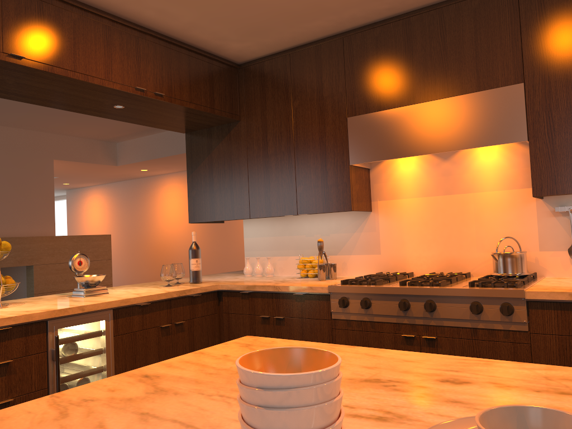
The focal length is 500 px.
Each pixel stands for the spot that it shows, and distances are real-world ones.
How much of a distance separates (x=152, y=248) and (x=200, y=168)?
651 centimetres

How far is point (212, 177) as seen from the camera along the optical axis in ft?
13.1

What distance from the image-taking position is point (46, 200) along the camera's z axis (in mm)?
7556

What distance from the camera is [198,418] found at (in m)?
0.86

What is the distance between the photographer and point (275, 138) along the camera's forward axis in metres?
3.64

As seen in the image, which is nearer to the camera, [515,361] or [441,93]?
[515,361]

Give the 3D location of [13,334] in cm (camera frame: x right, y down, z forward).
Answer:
(-128, 56, 232)

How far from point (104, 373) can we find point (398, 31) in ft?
8.74

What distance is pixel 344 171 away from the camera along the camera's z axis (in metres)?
3.31

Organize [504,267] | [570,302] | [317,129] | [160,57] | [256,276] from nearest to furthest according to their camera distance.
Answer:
[570,302] → [504,267] → [160,57] → [317,129] → [256,276]

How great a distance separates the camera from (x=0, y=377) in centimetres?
226

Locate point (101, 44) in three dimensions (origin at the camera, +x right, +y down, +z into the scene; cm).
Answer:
(-106, -98, 284)

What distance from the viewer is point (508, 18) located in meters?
2.73

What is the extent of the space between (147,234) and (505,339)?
8779 millimetres

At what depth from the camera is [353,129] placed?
10.7 ft

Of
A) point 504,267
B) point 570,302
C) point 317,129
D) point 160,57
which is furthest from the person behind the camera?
point 317,129

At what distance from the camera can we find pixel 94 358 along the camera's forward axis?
2.67 metres

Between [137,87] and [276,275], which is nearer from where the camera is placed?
[137,87]

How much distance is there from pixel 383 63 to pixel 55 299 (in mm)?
2482

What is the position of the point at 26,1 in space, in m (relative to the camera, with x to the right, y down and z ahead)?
(-1.31, -1.07, 2.50)

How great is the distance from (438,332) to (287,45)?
7.25 ft

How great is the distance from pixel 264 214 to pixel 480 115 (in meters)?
1.64

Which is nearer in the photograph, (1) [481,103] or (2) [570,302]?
(2) [570,302]
